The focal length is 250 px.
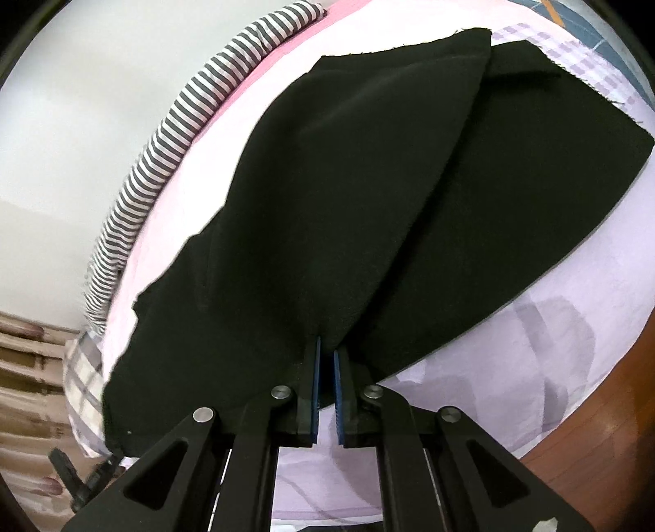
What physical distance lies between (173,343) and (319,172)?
205 mm

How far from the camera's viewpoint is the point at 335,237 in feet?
0.453

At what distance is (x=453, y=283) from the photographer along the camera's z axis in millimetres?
106

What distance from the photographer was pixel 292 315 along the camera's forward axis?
5.59 inches

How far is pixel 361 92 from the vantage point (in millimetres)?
153

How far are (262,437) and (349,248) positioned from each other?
99mm

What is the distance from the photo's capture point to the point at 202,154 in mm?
323

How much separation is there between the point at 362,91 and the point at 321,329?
0.175 metres

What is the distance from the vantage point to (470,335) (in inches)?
3.83

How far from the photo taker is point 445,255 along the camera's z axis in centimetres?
11.0

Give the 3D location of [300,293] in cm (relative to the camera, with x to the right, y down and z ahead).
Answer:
(-1.4, 0.9, 14.2)

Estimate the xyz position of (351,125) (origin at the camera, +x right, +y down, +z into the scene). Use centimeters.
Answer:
(1.8, -10.1, 14.6)

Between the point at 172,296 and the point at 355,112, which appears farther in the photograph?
the point at 172,296

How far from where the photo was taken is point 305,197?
0.154 metres

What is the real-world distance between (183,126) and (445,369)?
502 millimetres

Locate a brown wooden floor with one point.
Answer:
(606, 430)

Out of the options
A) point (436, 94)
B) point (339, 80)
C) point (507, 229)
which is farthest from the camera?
point (339, 80)

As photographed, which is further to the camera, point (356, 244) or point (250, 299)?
point (250, 299)
